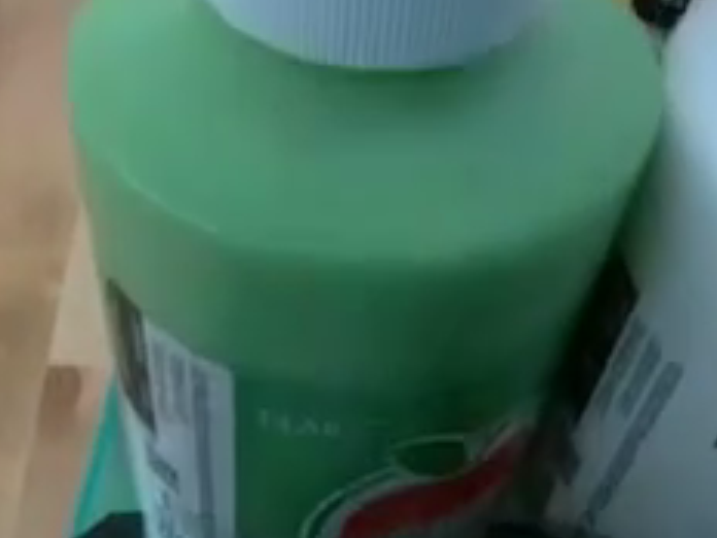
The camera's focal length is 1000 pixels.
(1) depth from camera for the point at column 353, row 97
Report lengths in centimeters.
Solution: 7.3 centimeters
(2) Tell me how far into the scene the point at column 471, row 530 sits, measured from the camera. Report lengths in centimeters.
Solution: 10.9 centimeters
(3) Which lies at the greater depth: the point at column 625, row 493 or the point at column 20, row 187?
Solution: The point at column 20, row 187
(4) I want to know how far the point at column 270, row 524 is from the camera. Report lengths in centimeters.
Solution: 9.8 centimeters
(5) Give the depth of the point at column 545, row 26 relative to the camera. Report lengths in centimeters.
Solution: 8.0 centimeters
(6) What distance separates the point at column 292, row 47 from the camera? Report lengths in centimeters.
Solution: 7.2 centimeters
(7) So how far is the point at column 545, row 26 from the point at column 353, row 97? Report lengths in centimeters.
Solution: 1.7 centimeters
